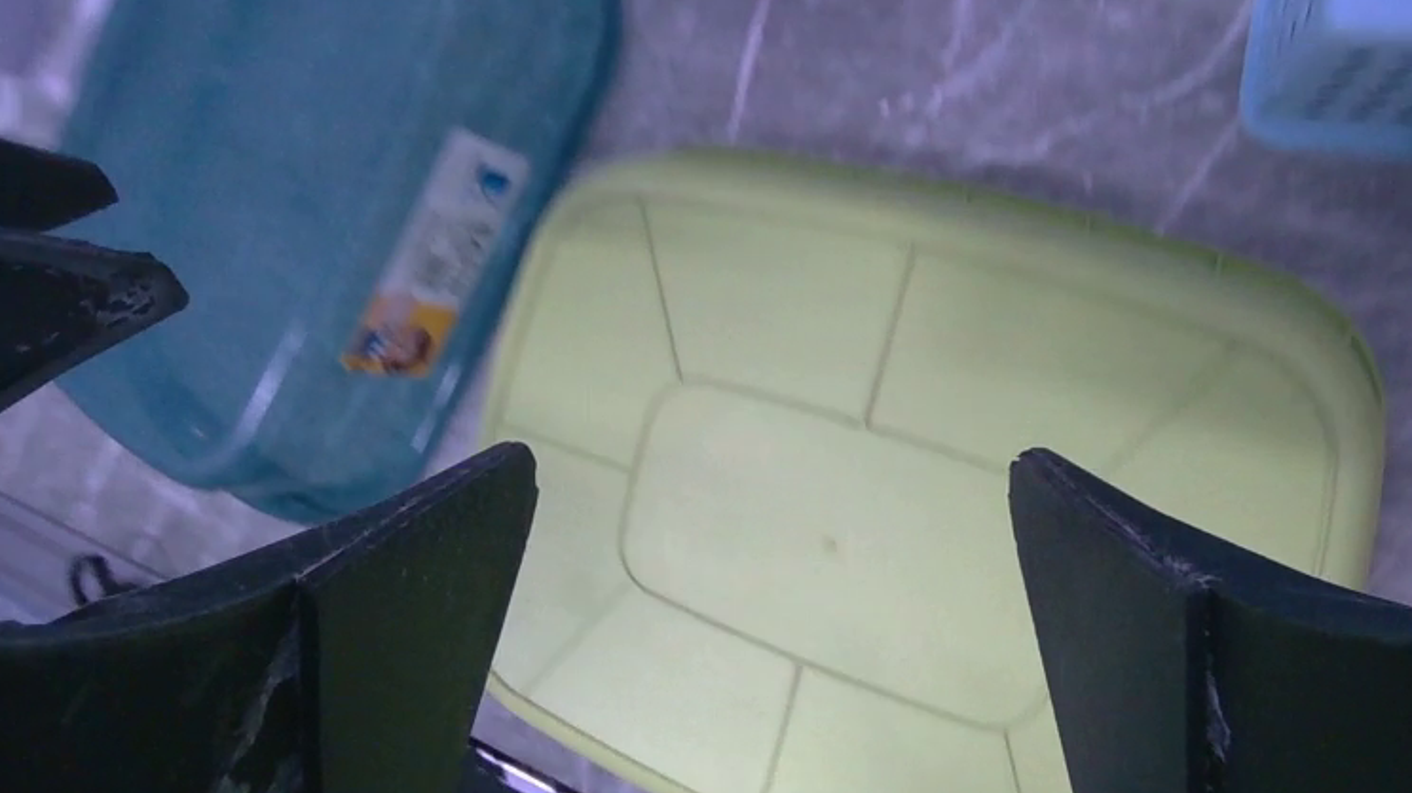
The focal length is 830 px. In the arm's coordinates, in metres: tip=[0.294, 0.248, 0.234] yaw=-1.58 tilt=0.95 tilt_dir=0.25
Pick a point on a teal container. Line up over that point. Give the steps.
Teal container: at (350, 67)
Spot straight below the gripper: (930, 425)
Gap right in the image ≈ -0.340 m
Gap up in the image ≈ 0.193 m
Image right, in the arm's axes = (cos(yaw), sin(yaw)) = (cos(-1.58), sin(-1.58)) = (-0.009, -1.000)
Image up, in the arm's axes = (-sin(yaw), cos(yaw)) = (1.000, -0.009)
Move = gap right * image right + gap up * image up = -0.340 * (-0.009, -1.000) + 0.193 * (1.000, -0.009) = (0.196, 0.338) m
Target = tip + move = (0.294, 0.248) + (0.196, 0.338) = (0.490, 0.586) m
Length of the move = sqrt(0.196^2 + 0.338^2) = 0.391 m
Lined up already (within 0.02 m)? 0.391 >= 0.02, so no
